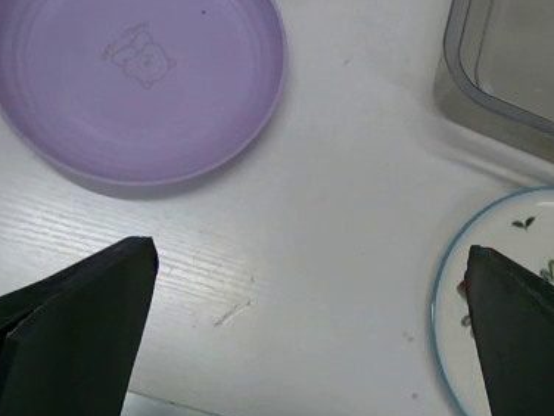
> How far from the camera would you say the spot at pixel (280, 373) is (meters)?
0.388 meters
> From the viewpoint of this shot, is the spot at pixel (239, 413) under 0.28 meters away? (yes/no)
No
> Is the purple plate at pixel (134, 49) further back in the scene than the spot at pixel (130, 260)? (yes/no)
Yes
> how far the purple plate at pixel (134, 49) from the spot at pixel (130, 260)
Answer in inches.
12.3 inches
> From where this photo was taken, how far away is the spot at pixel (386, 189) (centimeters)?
42.6 centimeters
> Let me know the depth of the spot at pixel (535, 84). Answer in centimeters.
46.5 centimeters
